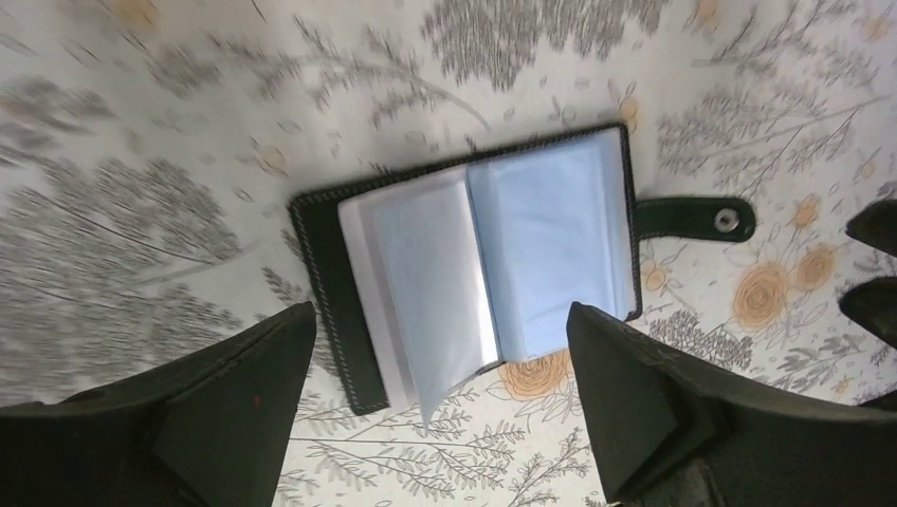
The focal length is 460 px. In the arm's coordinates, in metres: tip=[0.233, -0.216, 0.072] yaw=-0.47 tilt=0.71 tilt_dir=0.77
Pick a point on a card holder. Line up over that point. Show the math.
Card holder: pixel (714, 219)
Where the gripper would land: (417, 281)
Error right in the image ~ 0.133 m
Error up in the image ~ 0.025 m
Image right, in the arm's axes = (cos(yaw), sin(yaw)) = (cos(-0.47), sin(-0.47)) = (0.892, -0.453)
Image up, in the arm's axes = (-sin(yaw), cos(yaw)) = (0.453, 0.892)
Move = error right * image right + error up * image up = 0.133 * (0.892, -0.453) + 0.025 * (0.453, 0.892) = (0.130, -0.038) m
Goal = tip + move = (0.233, -0.216) + (0.130, -0.038) = (0.363, -0.254) m
Distance to move = sqrt(0.130**2 + (-0.038)**2) = 0.135 m
Already lined up (within 0.02 m)? 0.135 >= 0.02, so no
